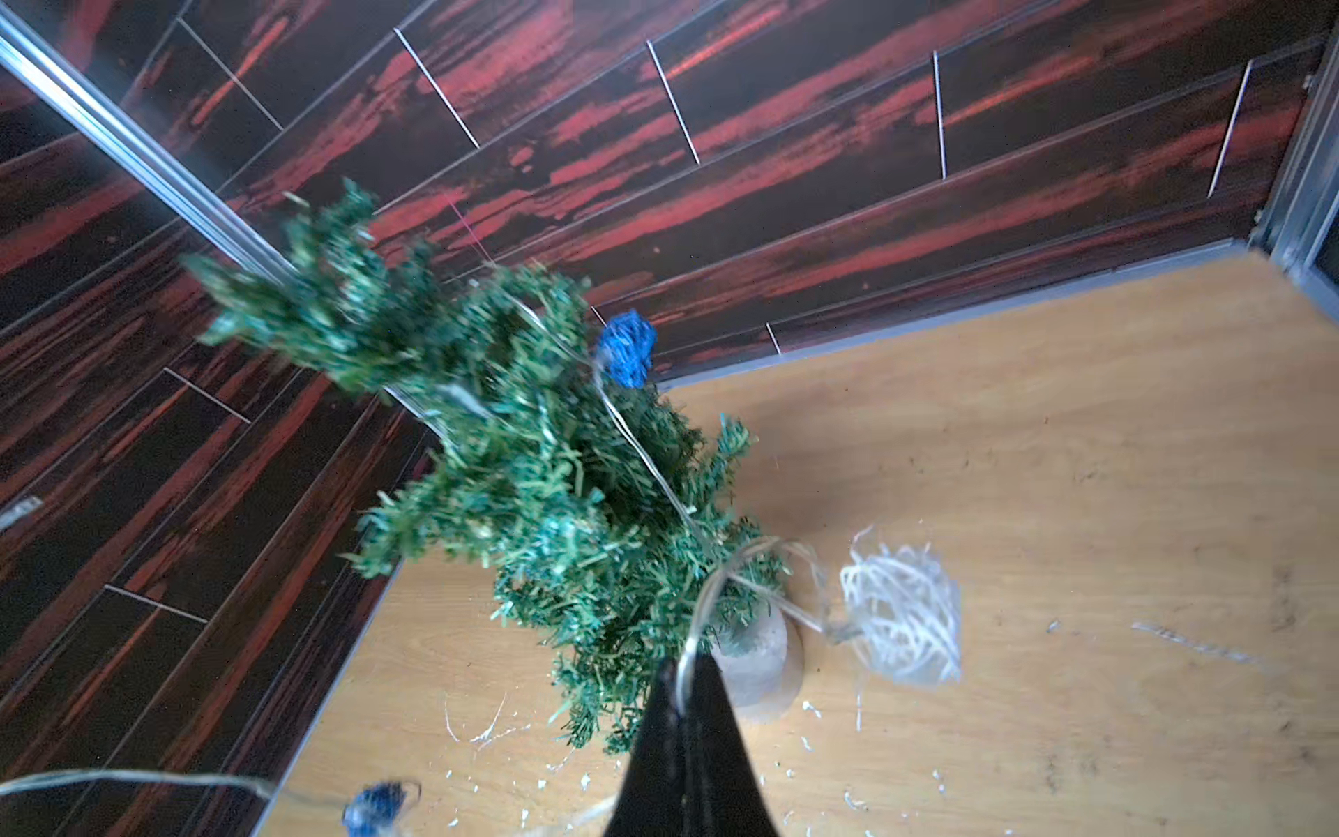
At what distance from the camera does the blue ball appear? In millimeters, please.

203

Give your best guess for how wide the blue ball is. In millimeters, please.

23

